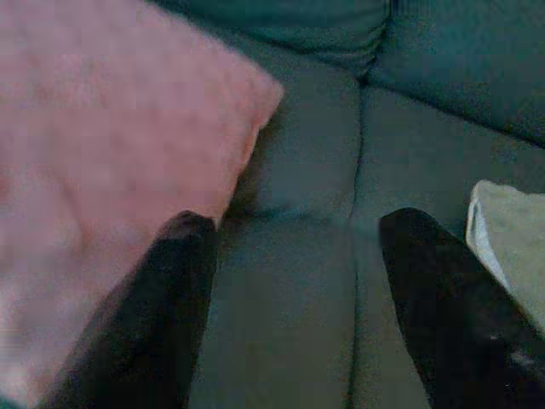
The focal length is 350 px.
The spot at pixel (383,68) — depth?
45.8 centimetres
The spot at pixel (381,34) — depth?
44.5 centimetres
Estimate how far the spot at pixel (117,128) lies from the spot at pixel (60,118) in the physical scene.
2.4 centimetres
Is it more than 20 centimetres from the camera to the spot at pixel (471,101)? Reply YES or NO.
YES
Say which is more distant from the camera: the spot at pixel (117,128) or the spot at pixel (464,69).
The spot at pixel (464,69)
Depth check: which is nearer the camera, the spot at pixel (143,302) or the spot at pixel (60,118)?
The spot at pixel (143,302)
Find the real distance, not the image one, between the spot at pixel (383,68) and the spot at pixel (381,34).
4.2 centimetres
